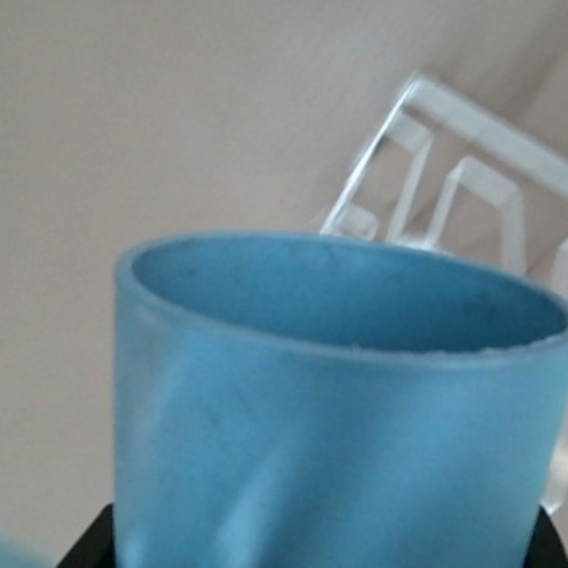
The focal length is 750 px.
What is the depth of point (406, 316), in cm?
15.8
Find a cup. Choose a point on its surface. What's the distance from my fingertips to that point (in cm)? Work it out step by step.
Where the fingertips would meet: at (323, 561), depth: about 16.4 cm
Cup: at (328, 483), depth: about 9.7 cm
Forward = object depth - fingertip depth = 9.7 - 16.4 = -6.7 cm
Right of the fingertips: about 0.5 cm
Down from the fingertips: about -3.6 cm
Straight-line distance = sqrt(forward^2 + right^2 + down^2) = sqrt((-6.7)^2 + 0.5^2 + (-3.6)^2) = 7.6 cm
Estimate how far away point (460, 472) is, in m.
0.101
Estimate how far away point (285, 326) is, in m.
0.156
